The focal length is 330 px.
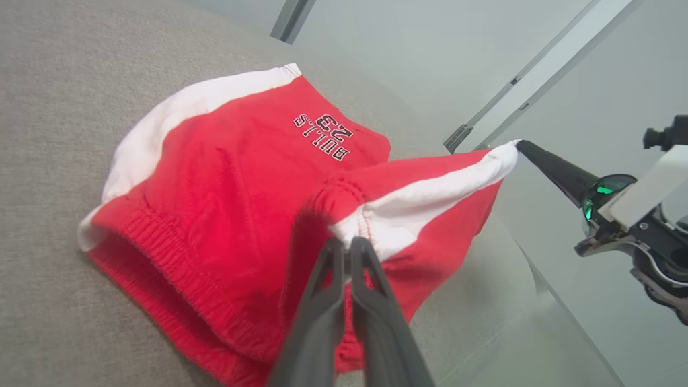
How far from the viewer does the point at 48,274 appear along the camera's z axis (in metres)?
0.131

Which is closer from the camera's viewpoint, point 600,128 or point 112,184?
point 112,184

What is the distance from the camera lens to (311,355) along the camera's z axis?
2.51 inches

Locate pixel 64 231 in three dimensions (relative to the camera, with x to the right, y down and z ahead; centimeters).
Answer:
(-12.4, 1.7, 14.5)

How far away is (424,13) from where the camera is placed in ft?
2.910

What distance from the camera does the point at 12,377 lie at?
0.107 metres

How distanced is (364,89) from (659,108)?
3.095ft

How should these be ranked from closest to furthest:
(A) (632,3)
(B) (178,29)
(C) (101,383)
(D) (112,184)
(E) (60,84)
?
1. (C) (101,383)
2. (D) (112,184)
3. (E) (60,84)
4. (B) (178,29)
5. (A) (632,3)

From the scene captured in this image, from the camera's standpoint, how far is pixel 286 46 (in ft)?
1.611

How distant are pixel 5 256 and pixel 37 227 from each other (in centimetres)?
1.7

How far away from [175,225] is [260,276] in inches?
1.88

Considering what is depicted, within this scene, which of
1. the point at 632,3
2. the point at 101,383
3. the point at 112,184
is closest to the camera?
the point at 101,383

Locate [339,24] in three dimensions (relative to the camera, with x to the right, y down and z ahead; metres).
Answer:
(-0.010, -0.397, 0.812)

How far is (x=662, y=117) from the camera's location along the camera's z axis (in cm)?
91.5

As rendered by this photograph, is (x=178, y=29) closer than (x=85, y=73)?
No

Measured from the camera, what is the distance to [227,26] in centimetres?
40.3

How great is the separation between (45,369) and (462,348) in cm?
28.3

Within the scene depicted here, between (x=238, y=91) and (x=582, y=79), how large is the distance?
1.193 meters

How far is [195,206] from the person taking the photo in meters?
0.170

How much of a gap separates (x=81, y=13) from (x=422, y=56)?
90.3 centimetres

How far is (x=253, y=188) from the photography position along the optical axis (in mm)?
205

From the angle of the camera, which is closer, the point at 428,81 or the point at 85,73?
the point at 85,73

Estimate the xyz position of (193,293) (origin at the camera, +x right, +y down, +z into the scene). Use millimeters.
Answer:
(-66, 44, 142)
